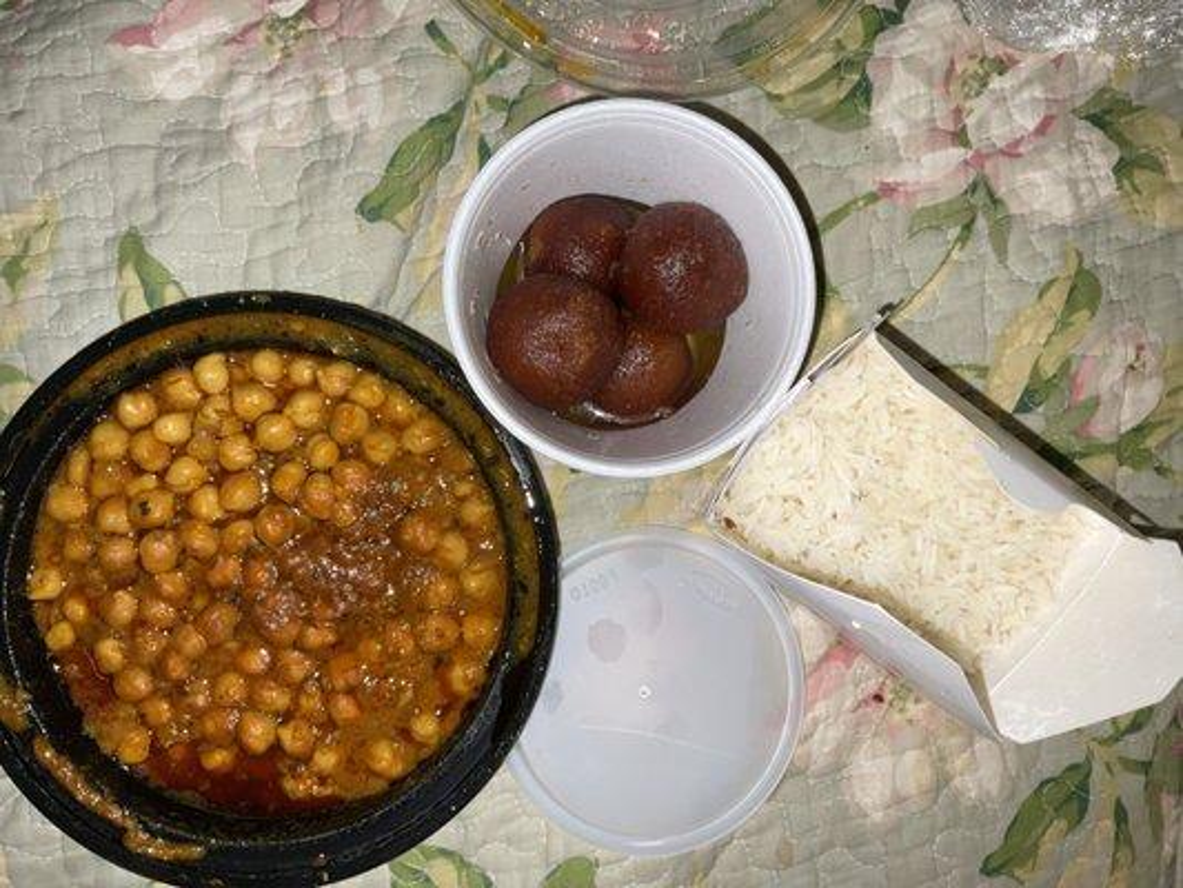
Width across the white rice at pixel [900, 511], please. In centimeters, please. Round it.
6 centimeters
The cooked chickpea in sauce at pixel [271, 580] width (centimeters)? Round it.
14 centimeters
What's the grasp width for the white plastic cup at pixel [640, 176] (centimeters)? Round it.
11 centimeters
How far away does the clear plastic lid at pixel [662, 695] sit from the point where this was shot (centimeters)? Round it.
65 centimeters
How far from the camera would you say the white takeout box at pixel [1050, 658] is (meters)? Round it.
0.58 meters
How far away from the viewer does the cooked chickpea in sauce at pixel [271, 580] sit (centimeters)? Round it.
61 centimeters
